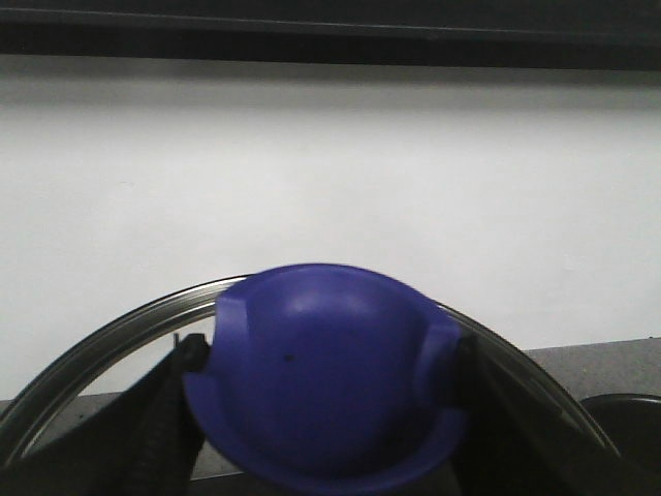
From where the camera stands, is the spot at pixel (340,28) or the spot at pixel (127,222) closer? Use a full sentence.
In this photo, of the spot at pixel (340,28) and the spot at pixel (127,222), the one closer to the camera is the spot at pixel (340,28).
what is distance of the spot at pixel (159,474) to the camera
In cm, please. Use a full sentence.
The camera is separated from the spot at pixel (159,474) by 8.9 cm.
Is the distance from the camera to the spot at pixel (399,198) greater than the distance to the spot at pixel (340,436)? (yes/no)
Yes.
Between the spot at pixel (206,357) and the spot at pixel (595,388), how much farther out is the latter? In cm, please. Use a full sentence.
From the viewpoint, the spot at pixel (595,388) is farther than the spot at pixel (206,357) by approximately 40.2 cm.
how far is the spot at pixel (127,222) from the spot at pixel (399,198) in real life
In cm, please. Use a full sentence.
Going straight from the spot at pixel (399,198) to the spot at pixel (127,222) covers 21.3 cm.
How much is the distance from the spot at pixel (340,28) to the spot at pixel (595,388)? In cm, please. Use a full sentence.
A string stretched from the spot at pixel (340,28) to the spot at pixel (595,388) would measure 43.3 cm.
Find the distance between the spot at pixel (206,357) and the spot at pixel (159,474). In cm, please. Use a full sentence.
The 3D distance between the spot at pixel (206,357) and the spot at pixel (159,474) comes to 2.3 cm.
